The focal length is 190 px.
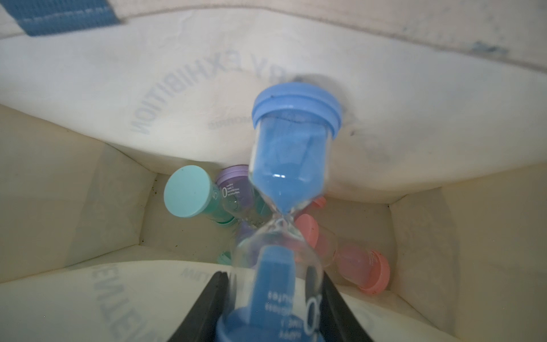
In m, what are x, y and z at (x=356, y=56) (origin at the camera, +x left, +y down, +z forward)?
(-0.035, -0.042, 0.077)

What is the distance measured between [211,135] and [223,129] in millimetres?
13

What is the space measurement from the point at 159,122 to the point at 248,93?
0.239 ft

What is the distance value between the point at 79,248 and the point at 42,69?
15.8cm

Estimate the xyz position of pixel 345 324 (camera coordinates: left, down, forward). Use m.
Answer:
(-0.025, 0.046, 0.061)

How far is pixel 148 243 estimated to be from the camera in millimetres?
251

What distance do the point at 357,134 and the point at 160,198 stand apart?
0.258m

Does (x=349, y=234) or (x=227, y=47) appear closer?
(x=227, y=47)

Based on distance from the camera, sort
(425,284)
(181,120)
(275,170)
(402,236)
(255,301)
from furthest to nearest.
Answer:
(402,236)
(425,284)
(181,120)
(275,170)
(255,301)

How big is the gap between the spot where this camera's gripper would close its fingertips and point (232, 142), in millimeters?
106

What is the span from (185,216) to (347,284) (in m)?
0.191

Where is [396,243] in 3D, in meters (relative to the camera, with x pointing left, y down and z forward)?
(-0.149, 0.080, 0.222)

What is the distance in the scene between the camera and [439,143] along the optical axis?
10.0cm

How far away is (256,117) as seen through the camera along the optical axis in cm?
9.1

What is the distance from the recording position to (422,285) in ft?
0.573

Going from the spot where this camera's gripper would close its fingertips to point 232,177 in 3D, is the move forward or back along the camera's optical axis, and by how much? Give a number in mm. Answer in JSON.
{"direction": "forward", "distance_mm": 96}

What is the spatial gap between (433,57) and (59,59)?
0.165m

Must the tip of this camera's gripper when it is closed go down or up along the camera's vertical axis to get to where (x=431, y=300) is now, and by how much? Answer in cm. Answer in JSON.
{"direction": "down", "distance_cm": 5.3}

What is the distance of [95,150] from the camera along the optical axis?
0.618 ft

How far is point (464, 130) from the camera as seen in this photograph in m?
0.087

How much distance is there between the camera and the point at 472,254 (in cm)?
13.2

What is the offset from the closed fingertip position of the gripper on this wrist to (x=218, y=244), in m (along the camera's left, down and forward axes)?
(0.064, 0.037, 0.148)

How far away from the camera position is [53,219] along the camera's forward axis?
0.521 feet

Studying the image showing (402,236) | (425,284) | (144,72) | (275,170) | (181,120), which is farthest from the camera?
(402,236)

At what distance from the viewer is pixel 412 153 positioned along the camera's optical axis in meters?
0.115

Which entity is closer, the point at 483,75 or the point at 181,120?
the point at 483,75

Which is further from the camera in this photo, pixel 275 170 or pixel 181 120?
pixel 181 120
